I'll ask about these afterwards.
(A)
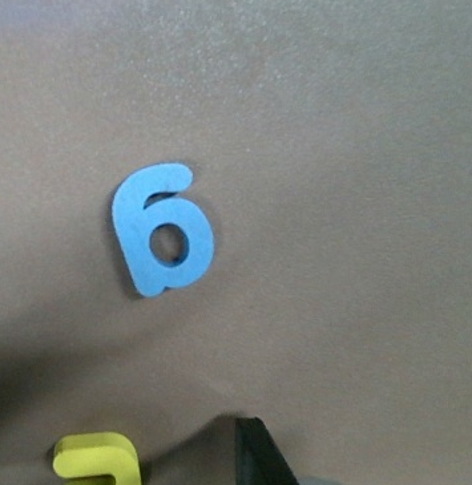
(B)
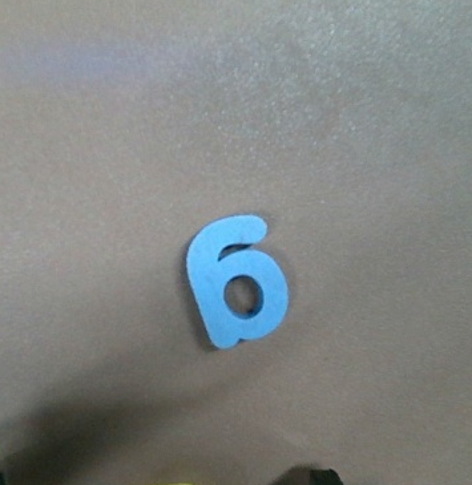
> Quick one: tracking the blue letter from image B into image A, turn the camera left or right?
Left.
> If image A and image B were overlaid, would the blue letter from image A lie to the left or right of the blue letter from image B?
Left.
